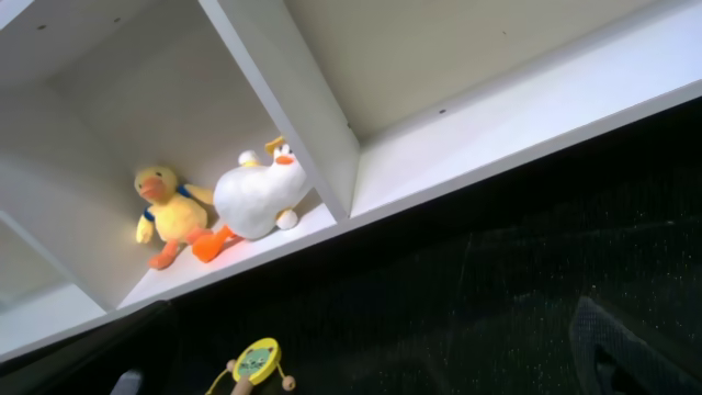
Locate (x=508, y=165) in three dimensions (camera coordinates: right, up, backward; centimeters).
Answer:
(12.7, 2.8, -28.5)

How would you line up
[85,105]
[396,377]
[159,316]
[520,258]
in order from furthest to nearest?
[85,105] → [520,258] → [396,377] → [159,316]

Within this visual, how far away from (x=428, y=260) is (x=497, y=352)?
4.91 inches

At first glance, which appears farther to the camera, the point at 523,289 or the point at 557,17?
the point at 557,17

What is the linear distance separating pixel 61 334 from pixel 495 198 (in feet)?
1.78

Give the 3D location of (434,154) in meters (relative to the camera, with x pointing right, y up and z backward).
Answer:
(0.083, 0.045, -0.348)

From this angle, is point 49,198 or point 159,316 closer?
point 159,316

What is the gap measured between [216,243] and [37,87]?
0.972ft

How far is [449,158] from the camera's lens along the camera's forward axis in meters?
0.33

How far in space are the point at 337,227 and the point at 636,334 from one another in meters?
0.27

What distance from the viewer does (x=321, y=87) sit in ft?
1.37

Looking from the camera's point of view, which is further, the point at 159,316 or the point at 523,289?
the point at 523,289

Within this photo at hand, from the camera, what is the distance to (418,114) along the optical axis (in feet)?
1.54

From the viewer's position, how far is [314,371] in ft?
1.04

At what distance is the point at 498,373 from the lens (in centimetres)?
23.9

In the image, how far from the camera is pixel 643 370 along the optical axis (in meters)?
0.07

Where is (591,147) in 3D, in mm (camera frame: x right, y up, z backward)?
(262, 57, -384)

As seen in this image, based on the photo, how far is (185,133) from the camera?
479 millimetres

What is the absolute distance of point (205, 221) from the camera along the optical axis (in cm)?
49.5

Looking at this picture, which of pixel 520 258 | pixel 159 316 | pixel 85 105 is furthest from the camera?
pixel 85 105

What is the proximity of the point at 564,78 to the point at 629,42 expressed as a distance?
7.0 centimetres

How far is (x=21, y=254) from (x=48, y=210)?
41.6cm

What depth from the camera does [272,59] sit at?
304 millimetres
